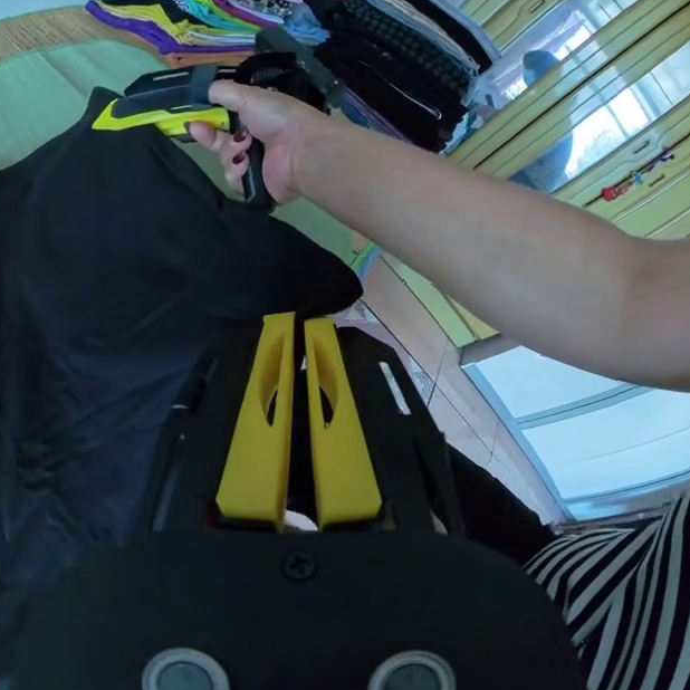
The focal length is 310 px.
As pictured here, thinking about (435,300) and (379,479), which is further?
(435,300)

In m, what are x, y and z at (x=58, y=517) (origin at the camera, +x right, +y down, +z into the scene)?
(-0.250, 0.165, 0.179)

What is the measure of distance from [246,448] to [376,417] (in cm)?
3.6

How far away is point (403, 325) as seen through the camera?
1867 millimetres

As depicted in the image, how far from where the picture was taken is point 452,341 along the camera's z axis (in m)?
2.16

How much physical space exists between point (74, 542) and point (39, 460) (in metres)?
0.08

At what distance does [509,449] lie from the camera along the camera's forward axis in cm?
226.1

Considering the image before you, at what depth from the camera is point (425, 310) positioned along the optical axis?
205.4cm

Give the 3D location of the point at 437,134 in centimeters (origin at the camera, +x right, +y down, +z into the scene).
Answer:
(32.1, -67.1, 86.0)

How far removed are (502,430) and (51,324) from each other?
8.672 feet

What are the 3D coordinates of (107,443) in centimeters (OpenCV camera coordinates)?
(-21.9, 9.8, 23.2)

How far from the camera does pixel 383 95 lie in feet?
2.62

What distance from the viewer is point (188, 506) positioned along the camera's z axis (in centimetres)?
5.8

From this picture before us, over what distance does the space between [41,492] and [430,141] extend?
120.6 cm

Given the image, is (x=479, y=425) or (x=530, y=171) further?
(x=479, y=425)

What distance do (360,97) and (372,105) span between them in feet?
0.16

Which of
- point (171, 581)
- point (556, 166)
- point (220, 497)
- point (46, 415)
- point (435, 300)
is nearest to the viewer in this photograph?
point (171, 581)

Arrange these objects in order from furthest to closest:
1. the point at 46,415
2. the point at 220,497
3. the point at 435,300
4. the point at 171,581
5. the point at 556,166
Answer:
the point at 435,300 → the point at 556,166 → the point at 46,415 → the point at 220,497 → the point at 171,581

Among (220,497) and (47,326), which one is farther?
(47,326)

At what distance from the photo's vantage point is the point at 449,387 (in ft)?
6.49

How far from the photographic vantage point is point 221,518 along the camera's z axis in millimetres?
61

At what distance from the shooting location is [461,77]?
0.70 m

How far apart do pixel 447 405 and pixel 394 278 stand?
856mm
